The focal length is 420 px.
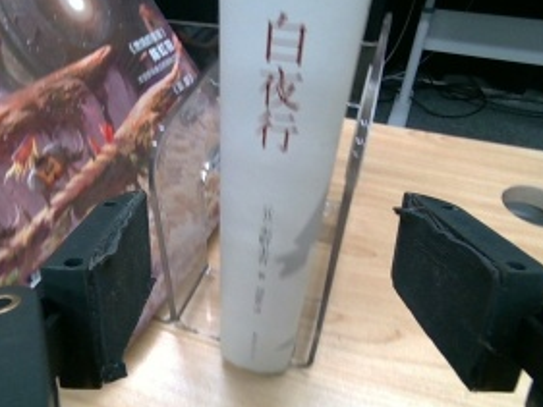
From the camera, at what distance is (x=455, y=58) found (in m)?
1.878

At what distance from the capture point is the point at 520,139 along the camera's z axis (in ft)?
5.393

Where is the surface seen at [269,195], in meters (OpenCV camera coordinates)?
(-0.001, -0.003, 0.147)

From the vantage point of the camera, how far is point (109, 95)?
22.4 centimetres

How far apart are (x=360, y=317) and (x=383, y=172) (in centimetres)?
15.2

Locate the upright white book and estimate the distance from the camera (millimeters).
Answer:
(290, 159), 139 millimeters

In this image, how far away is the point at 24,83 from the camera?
185mm

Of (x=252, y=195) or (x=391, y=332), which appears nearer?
(x=252, y=195)

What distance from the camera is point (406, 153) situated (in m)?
0.389

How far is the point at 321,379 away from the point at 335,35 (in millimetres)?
175

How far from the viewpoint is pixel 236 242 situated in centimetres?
16.5

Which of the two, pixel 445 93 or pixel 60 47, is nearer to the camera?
pixel 60 47

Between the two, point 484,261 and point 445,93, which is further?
point 445,93

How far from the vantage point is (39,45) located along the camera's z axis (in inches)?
7.63

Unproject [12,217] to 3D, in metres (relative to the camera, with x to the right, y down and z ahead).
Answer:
(-0.114, 0.006, 0.176)

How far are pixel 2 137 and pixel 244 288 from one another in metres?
0.124

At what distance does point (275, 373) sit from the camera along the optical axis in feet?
0.726

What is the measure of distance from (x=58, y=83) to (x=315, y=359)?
197 millimetres
